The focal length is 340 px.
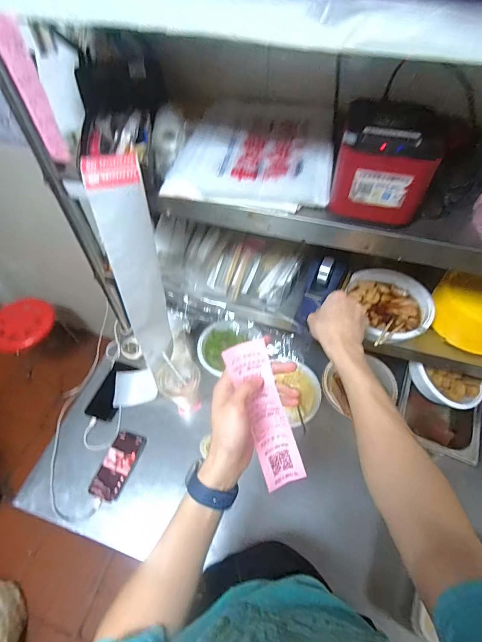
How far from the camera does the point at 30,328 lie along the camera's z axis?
1.469 meters

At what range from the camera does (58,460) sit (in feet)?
2.525

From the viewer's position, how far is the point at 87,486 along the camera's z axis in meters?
0.744

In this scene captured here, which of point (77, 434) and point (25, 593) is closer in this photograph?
point (77, 434)

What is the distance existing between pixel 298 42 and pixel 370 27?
0.225ft

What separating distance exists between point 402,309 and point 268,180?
1.201ft

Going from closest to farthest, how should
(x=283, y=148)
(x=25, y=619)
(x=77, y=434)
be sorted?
(x=283, y=148)
(x=77, y=434)
(x=25, y=619)

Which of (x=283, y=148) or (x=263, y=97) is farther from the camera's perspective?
(x=263, y=97)

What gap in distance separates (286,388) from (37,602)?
1472mm

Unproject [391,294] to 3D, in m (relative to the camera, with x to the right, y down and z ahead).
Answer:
(0.305, -0.053, 0.686)

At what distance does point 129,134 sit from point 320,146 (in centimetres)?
31.1

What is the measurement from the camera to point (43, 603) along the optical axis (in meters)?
1.206

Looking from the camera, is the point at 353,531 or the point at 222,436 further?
the point at 353,531

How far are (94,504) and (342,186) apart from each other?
0.775m

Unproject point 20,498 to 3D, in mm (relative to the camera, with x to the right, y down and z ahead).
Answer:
(-476, 383, 729)

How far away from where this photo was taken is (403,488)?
1.181 feet

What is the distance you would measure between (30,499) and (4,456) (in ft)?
3.912

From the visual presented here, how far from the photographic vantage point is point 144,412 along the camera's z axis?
83.1 cm

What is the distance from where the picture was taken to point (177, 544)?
379 millimetres

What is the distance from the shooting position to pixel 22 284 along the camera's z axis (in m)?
1.845

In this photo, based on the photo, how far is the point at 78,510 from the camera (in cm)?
71.8

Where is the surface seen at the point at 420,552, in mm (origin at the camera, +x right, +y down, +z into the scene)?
(178, 230, 335)

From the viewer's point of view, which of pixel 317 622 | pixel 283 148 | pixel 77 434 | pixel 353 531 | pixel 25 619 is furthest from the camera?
pixel 25 619
